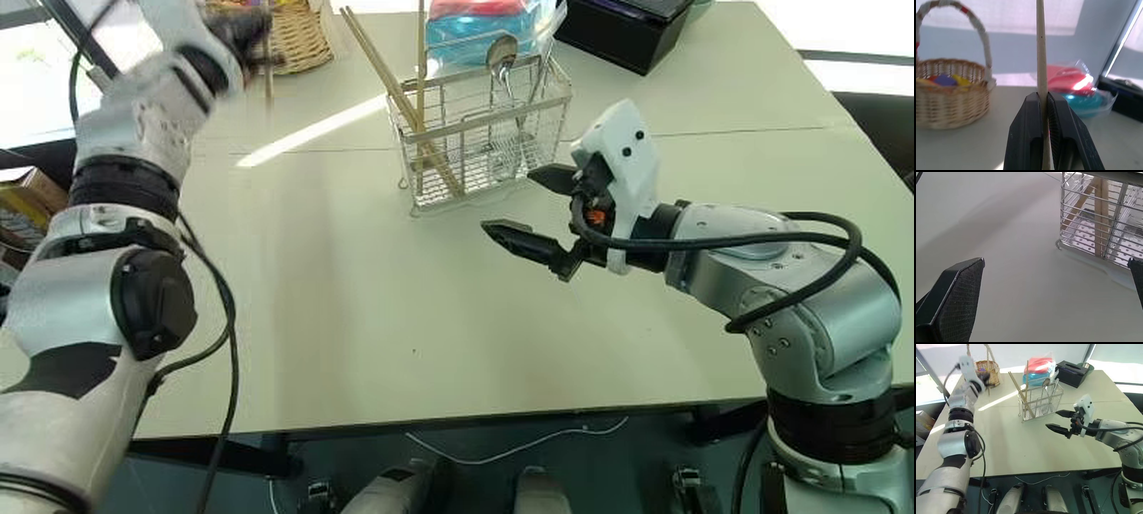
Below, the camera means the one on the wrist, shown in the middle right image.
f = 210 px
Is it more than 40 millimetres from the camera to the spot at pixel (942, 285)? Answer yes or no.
yes
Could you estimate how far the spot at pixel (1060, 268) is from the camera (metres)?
Relative to the camera, the spot at pixel (1060, 268) sits at a depth of 0.292 metres.
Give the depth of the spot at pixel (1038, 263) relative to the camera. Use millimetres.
In this image, the depth of the spot at pixel (1038, 263) is roughly 300 millimetres.
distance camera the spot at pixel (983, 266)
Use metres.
The spot at pixel (983, 266) is at a depth of 0.104 metres.
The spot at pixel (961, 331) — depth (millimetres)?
The spot at pixel (961, 331) has a depth from the camera of 72 millimetres.
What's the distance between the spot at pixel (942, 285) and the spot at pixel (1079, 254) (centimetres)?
The spot at pixel (1079, 254) lies at a distance from the spot at pixel (942, 285) of about 25.7 centimetres.
